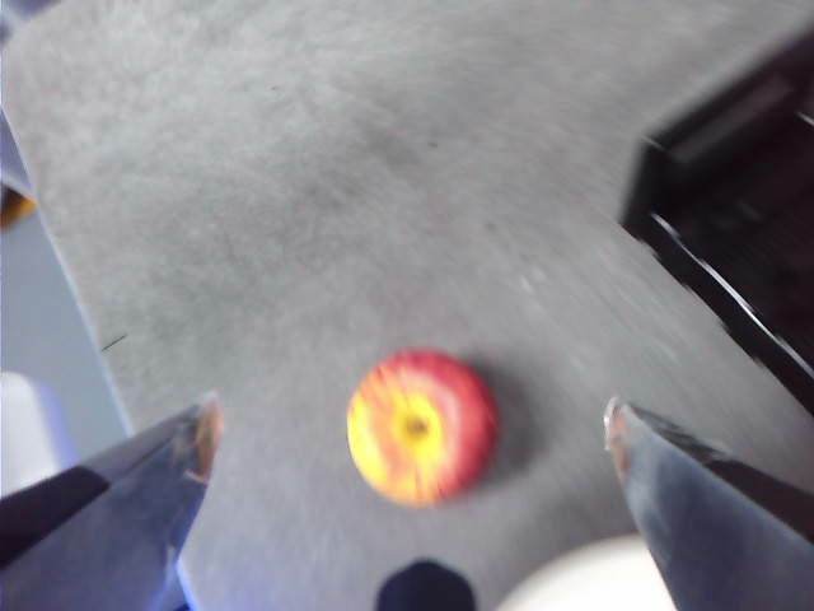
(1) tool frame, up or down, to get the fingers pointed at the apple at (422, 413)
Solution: down
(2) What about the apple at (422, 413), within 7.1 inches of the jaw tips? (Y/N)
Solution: Y
